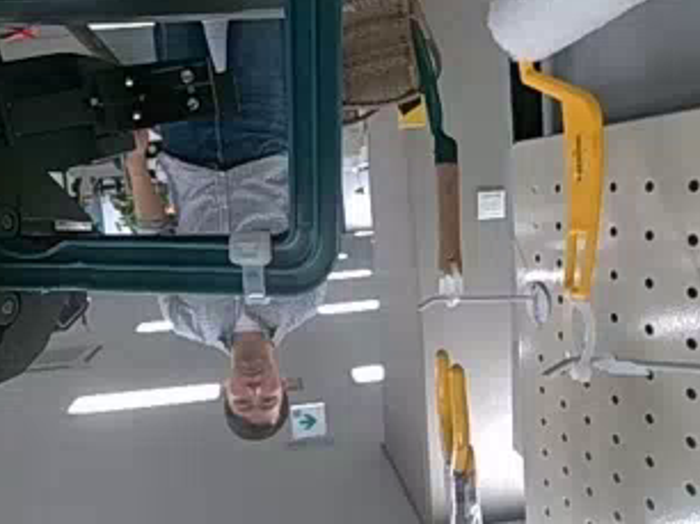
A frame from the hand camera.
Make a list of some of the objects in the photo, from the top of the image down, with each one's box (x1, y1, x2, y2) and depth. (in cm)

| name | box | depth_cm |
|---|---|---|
| yellow handled tool | [519, 62, 604, 302] | 21.6 |
| metal pegboard hook | [419, 281, 554, 327] | 41.1 |
| yellow handled tool | [437, 350, 453, 467] | 41.7 |
| yellow handled tool | [451, 364, 474, 476] | 41.1 |
| ceiling light | [69, 384, 222, 414] | 338.4 |

